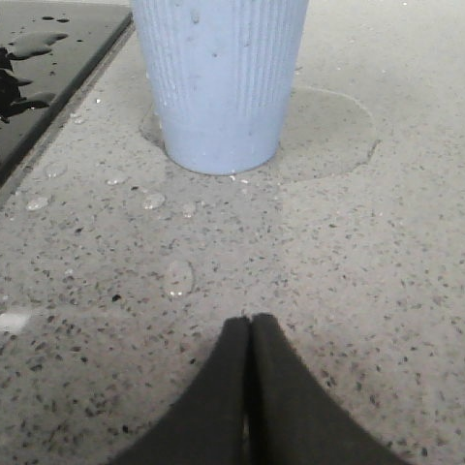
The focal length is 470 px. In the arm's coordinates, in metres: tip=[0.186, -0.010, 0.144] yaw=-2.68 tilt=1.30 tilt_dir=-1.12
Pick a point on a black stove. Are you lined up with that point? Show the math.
Black stove: at (17, 57)
Where the gripper would land if lowered vertically: (259, 408)
Offset right in the image ≈ -0.147 m
Offset up in the image ≈ 0.239 m
Image right, in the arm's axes = (cos(yaw), sin(yaw)) = (cos(-2.68), sin(-2.68)) = (-0.895, -0.445)
Image up, in the arm's axes = (-sin(yaw), cos(yaw)) = (0.445, -0.895)
Move = offset right × image right + offset up × image up = -0.147 × (-0.895, -0.445) + 0.239 × (0.445, -0.895) = (0.238, -0.148) m
New position = tip + move = (0.186, -0.010) + (0.238, -0.148) = (0.424, -0.158) m
Distance to move = √(0.238² + (-0.148)²) = 0.280 m
Lined up (within 0.02 m)? 0.280 ≥ 0.02, so no
